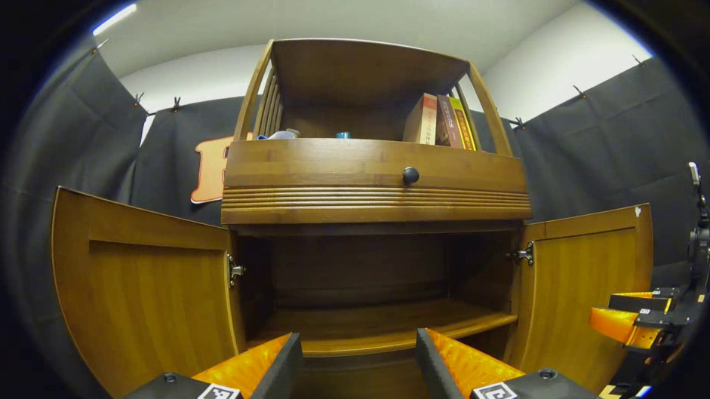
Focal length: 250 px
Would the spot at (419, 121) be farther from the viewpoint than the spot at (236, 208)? yep
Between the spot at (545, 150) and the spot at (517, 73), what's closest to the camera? the spot at (545, 150)
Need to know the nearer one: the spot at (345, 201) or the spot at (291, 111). the spot at (345, 201)
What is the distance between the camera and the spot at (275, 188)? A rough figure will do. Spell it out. thirty-three centimetres
